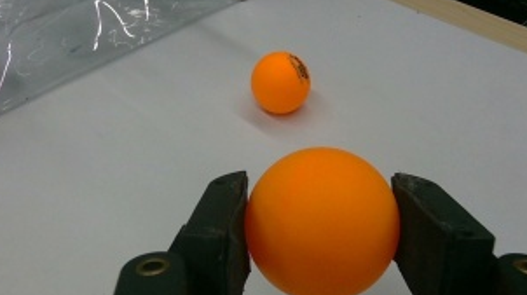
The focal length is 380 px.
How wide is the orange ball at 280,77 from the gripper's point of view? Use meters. 0.037m.
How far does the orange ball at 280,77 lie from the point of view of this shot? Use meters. 0.236m.
